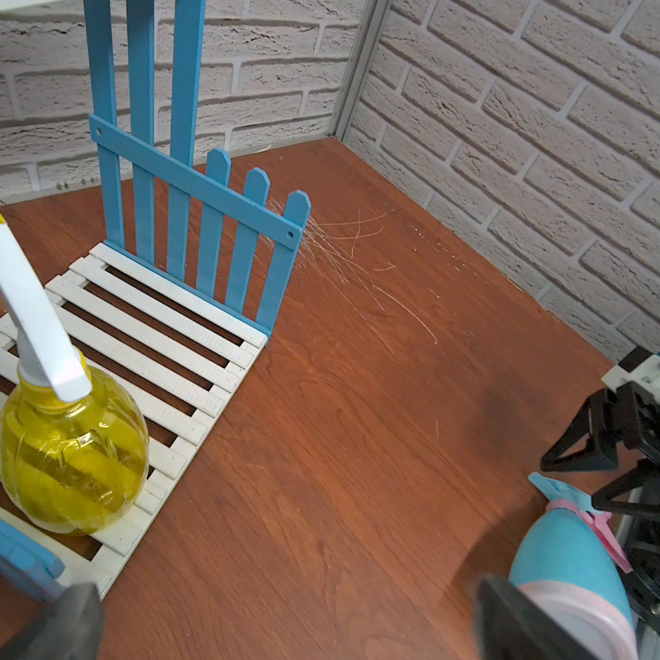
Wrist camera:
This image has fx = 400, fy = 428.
The axial distance from the jaws to the translucent yellow plastic spray bottle is 4.5 in.
In the photo, the translucent yellow plastic spray bottle is found to the left of the gripper.
